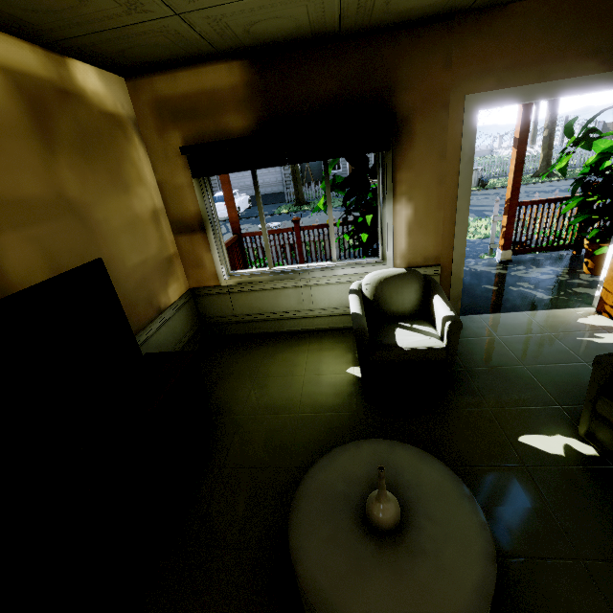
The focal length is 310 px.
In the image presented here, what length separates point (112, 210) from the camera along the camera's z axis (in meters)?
2.56

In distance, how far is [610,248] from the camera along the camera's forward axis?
3.21 metres

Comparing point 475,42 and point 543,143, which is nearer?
point 475,42

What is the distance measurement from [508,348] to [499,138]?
44825mm

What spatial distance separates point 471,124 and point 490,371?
2.22 m

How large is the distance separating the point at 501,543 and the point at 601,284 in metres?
3.21

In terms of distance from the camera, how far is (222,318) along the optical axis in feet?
12.6

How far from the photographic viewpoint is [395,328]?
269 cm

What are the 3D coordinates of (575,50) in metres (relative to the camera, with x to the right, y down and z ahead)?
(2.17, -2.07, 2.47)

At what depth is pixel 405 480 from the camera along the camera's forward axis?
1.57 m

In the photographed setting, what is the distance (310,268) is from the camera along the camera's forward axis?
3475 millimetres

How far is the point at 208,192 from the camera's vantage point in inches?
127

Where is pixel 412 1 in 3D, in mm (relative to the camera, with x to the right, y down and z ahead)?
(739, -2131, 2141)

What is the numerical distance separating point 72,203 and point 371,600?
2.85m

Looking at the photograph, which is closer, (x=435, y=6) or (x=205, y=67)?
(x=435, y=6)

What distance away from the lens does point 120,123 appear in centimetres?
273

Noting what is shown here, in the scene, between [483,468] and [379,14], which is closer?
[483,468]

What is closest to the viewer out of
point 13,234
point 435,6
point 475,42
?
point 13,234

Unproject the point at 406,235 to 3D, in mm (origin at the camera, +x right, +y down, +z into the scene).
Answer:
(1052, -750, 3221)

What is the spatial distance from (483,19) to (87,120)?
3.22 m

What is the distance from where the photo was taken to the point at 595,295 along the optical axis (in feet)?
11.3

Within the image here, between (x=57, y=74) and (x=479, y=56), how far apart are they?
10.6 ft

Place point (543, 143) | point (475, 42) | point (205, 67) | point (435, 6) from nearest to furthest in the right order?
point (435, 6) < point (475, 42) < point (205, 67) < point (543, 143)
